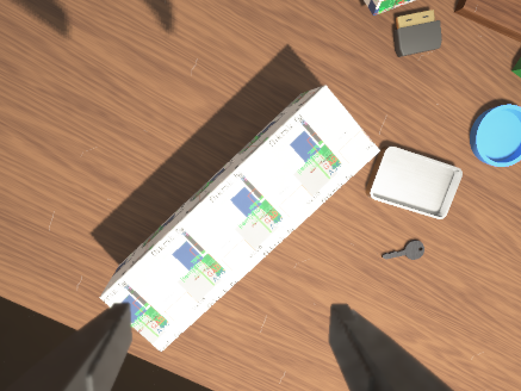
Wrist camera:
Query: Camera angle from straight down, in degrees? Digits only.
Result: 14
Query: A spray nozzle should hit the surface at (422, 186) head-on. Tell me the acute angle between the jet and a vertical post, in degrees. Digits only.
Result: 0
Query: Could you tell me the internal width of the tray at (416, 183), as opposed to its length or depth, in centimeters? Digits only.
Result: 5
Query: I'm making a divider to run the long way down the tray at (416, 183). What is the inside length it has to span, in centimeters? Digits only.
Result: 8
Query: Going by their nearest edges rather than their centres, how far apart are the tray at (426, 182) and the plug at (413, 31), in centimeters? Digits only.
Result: 8
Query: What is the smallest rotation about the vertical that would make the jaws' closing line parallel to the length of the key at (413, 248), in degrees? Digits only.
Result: 2
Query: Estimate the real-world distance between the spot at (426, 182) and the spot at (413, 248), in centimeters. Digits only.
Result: 6
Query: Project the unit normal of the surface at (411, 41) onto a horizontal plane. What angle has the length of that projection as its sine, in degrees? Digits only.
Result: 0
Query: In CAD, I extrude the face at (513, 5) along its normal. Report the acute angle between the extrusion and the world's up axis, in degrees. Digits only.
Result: 0
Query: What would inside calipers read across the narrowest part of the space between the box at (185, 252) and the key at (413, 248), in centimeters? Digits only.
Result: 11
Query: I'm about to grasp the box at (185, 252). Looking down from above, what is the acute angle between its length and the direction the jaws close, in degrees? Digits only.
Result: 43
